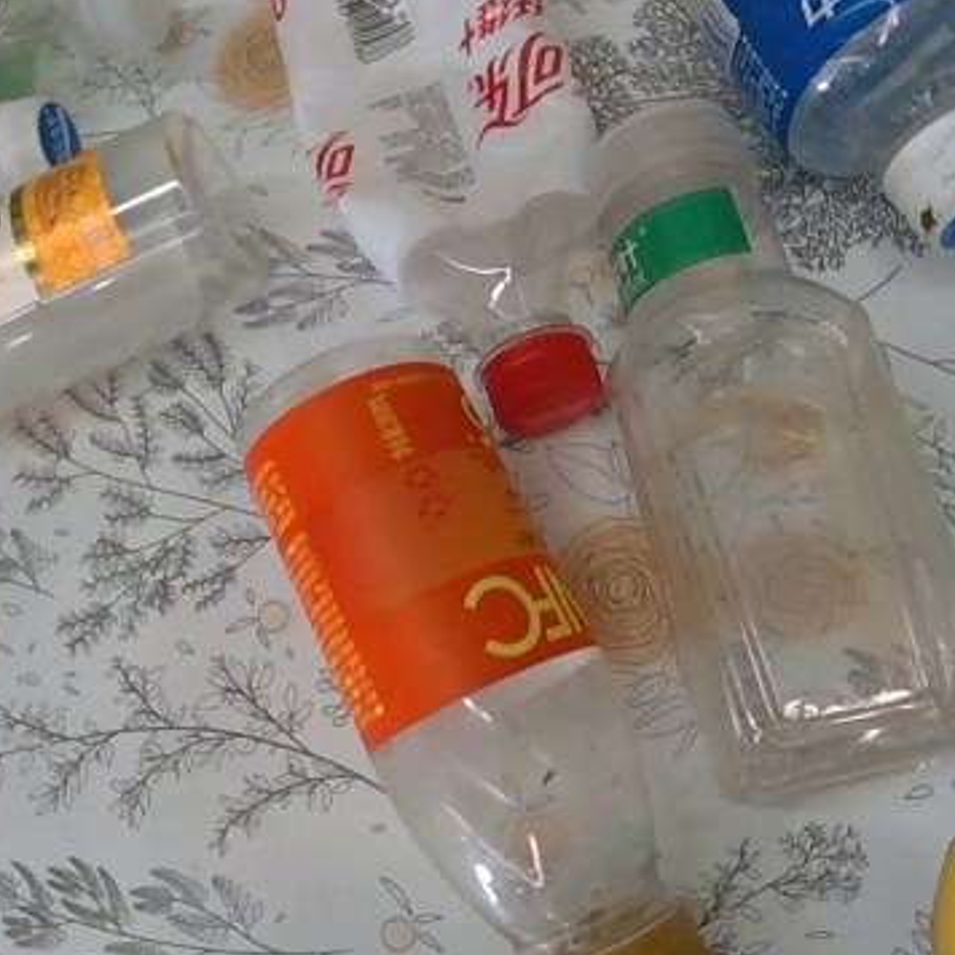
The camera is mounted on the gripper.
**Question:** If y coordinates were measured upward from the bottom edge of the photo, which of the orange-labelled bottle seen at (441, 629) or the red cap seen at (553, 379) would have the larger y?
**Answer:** The red cap

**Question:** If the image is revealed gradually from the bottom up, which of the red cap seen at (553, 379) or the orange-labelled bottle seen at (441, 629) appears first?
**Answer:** The orange-labelled bottle

